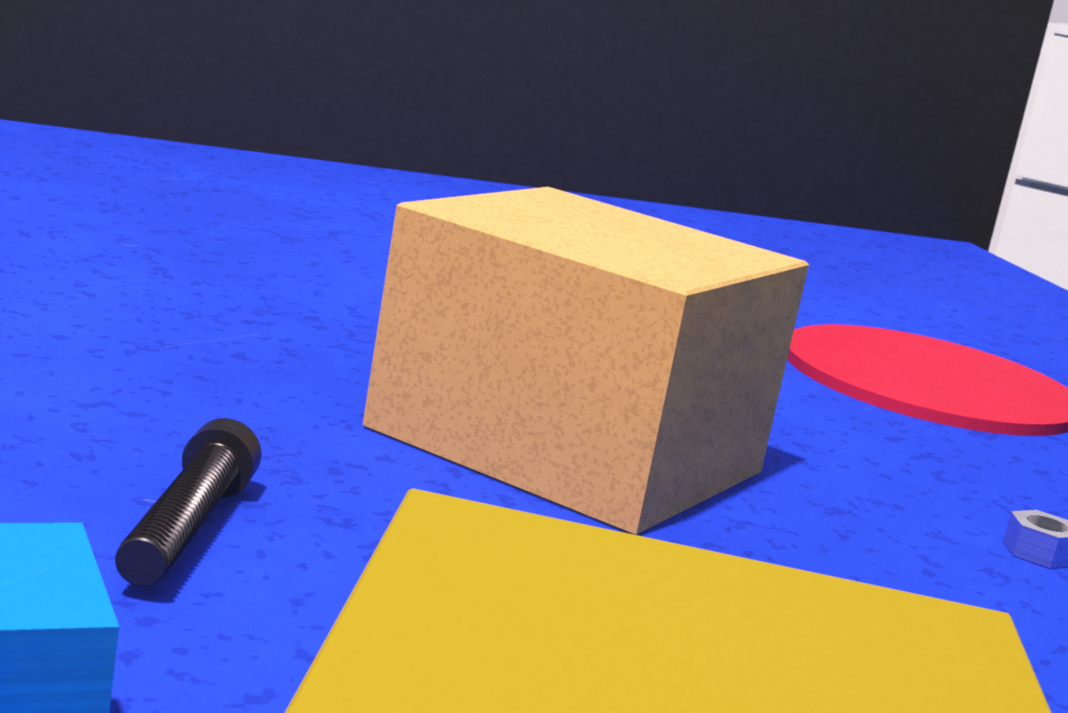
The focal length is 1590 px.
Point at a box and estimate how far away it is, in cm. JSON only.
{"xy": [581, 350], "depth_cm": 36.4}
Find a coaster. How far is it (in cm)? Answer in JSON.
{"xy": [931, 379], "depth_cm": 53.6}
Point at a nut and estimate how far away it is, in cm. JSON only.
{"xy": [1038, 538], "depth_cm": 39.2}
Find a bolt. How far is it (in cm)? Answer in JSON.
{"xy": [189, 498], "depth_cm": 31.1}
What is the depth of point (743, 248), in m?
0.41
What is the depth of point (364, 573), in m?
0.25
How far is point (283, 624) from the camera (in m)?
0.29
